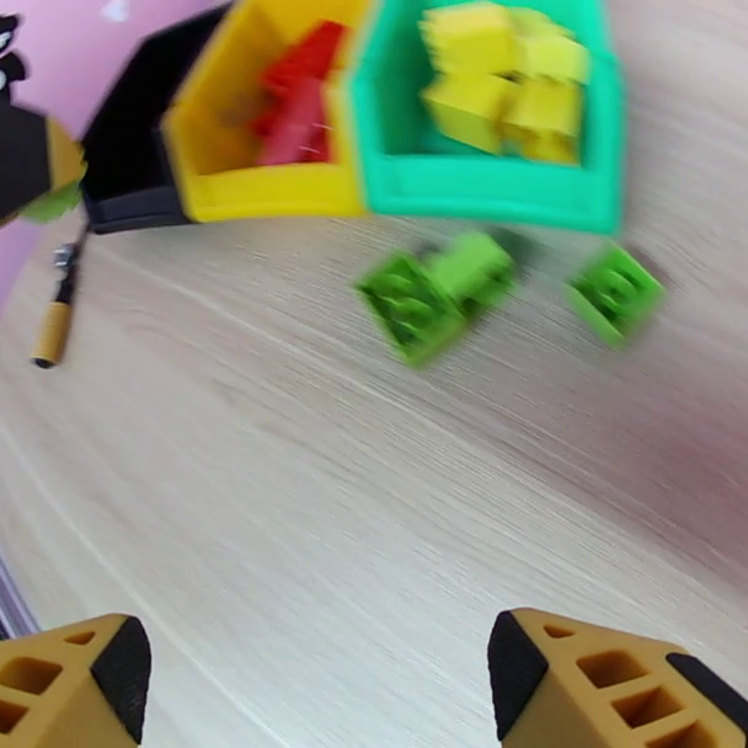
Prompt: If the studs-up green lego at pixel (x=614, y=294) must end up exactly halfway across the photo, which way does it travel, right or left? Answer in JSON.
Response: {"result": "left"}

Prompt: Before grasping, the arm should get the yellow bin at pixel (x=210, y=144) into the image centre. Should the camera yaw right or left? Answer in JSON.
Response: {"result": "left"}

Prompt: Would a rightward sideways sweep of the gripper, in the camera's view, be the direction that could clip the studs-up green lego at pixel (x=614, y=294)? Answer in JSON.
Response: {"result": "yes"}

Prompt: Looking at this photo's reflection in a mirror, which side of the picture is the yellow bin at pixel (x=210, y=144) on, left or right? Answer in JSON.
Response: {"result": "right"}

